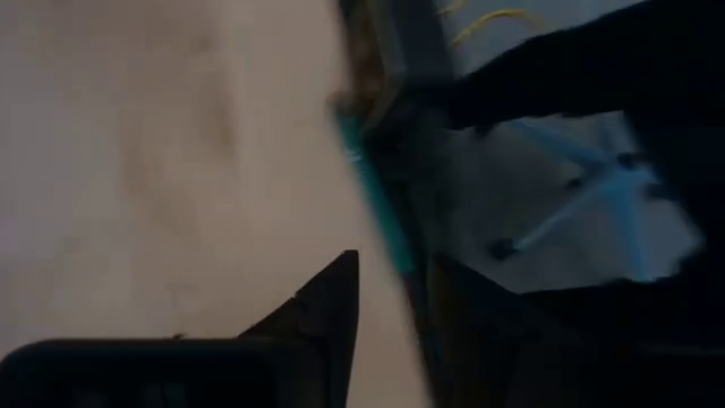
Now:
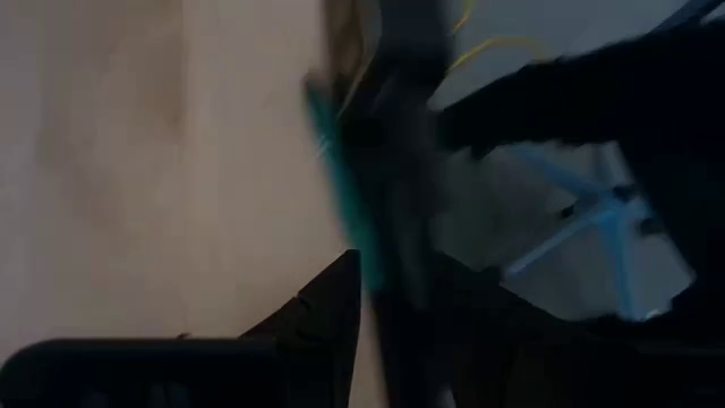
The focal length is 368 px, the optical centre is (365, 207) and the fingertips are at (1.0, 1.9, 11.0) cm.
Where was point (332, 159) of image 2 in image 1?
[359, 167]
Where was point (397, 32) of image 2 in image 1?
[417, 65]
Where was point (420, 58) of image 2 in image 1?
[436, 86]
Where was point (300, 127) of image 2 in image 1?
[328, 142]
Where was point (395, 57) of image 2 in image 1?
[416, 86]
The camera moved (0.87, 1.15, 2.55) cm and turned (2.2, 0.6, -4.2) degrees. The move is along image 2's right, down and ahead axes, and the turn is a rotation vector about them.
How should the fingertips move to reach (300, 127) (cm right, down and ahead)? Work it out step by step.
Same point in image 1: (328, 142)
Lens distortion: small
Without the rotation = (328, 142) rotated by (-2.2, -0.6, 4.2) degrees = (329, 154)
Shift in x = 329 - 300 = 29 px
Pixels from centre = 329 - 365 = -36 px
Depth = (focal length · move right - pixels from centre · move ahead) / shift = (368 · 0.87 - (-36) · 2.55) / 29 = (320.16 - (-91.8)) / 29 = 411.96 / 29 = 14.2 cm
Right of the camera = (x - centre x) · depth / focal length = (300 - 365) · 14.2 / 368 = -2.5 cm
Down from the camera = (y - centre y) · depth / focal length = (127 - 207) · 14.2 / 368 = -3.1 cm
Offset = (right, down, depth) - fingertips = (-2.5, -3.1, 14.2) - (1.0, 1.9, 11.0) = (-3.5, -5.0, 3.2) cm
Is that point where the fingertips would close? no
